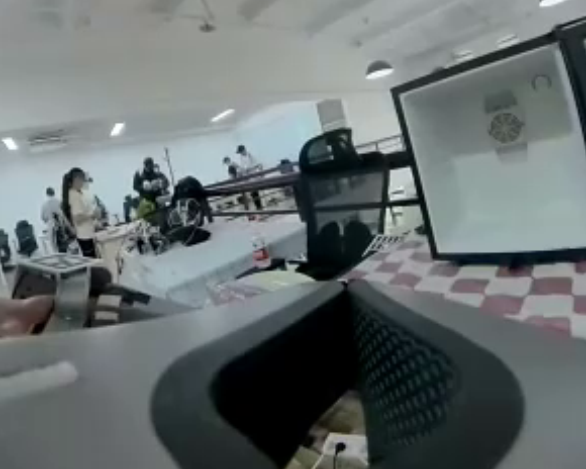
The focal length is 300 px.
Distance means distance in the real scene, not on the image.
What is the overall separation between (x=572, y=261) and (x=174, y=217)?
6.985 feet

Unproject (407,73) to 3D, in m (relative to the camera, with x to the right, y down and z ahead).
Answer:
(2.170, -3.031, 5.008)

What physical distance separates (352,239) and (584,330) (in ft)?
3.421

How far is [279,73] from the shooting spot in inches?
181.34

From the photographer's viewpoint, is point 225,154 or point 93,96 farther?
point 225,154

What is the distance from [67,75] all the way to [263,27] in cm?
308.9

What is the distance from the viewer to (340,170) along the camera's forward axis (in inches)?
55.16

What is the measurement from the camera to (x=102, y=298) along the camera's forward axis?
29.8 centimetres

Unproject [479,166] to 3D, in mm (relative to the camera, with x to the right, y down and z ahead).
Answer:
(560, -179, 797)

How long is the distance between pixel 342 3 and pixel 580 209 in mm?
5031

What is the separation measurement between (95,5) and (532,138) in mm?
4678

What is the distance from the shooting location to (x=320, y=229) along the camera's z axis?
1554 mm

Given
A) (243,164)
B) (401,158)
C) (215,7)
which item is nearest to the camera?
(401,158)

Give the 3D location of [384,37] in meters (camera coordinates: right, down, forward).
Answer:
(1.729, -3.785, 4.893)

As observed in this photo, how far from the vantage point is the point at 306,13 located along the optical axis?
4.193 meters

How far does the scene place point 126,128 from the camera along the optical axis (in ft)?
14.777

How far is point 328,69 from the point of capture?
16.179ft

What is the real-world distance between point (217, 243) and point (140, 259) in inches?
19.47

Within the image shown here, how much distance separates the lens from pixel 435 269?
806mm

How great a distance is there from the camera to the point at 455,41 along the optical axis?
14.013 ft

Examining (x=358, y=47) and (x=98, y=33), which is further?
(x=358, y=47)

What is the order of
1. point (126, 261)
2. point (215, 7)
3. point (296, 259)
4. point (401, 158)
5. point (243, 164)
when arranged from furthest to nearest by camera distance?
point (243, 164)
point (215, 7)
point (126, 261)
point (296, 259)
point (401, 158)
